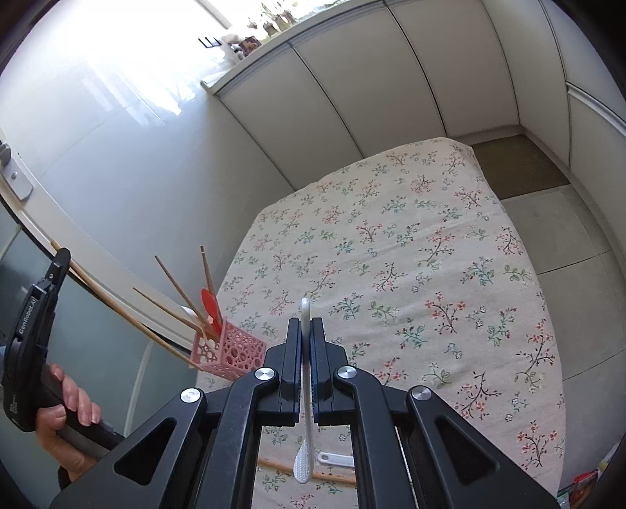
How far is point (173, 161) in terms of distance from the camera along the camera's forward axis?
0.638 m

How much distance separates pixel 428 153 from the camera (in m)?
0.452

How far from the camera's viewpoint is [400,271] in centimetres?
34.5

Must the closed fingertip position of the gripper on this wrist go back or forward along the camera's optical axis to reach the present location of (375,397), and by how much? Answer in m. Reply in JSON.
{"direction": "back", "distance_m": 0.063}

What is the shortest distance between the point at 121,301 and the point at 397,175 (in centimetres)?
61.9

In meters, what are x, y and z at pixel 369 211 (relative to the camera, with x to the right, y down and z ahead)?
(0.126, -0.105, 0.460)

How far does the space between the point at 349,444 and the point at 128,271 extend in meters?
0.479

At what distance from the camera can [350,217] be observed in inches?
19.03

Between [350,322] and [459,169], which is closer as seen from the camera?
[350,322]

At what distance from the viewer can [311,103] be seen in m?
0.830

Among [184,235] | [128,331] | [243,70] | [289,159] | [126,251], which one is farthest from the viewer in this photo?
[289,159]

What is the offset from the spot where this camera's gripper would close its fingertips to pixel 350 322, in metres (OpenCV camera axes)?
(0.064, 0.047, 0.211)

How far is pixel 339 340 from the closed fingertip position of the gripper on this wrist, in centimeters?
22.1

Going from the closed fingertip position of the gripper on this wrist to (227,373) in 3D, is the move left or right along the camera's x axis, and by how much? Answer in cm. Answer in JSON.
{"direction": "left", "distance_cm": 12.7}

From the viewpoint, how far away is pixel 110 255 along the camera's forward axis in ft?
1.152

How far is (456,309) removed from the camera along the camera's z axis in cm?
25.8

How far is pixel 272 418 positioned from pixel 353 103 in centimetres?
102.8

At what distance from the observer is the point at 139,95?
0.508m

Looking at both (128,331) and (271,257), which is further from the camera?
(271,257)

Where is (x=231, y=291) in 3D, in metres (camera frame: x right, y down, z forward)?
(-0.176, 0.064, 0.546)

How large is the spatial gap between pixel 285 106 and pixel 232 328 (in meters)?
0.917

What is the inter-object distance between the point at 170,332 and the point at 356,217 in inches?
17.92

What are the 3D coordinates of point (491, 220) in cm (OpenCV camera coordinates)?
(28.9, -6.8, 28.8)

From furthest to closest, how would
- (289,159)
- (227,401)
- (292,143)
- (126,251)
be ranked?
1. (289,159)
2. (292,143)
3. (126,251)
4. (227,401)

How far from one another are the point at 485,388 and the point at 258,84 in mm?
1139

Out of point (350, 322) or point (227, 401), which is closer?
point (227, 401)

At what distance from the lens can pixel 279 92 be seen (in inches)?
31.59
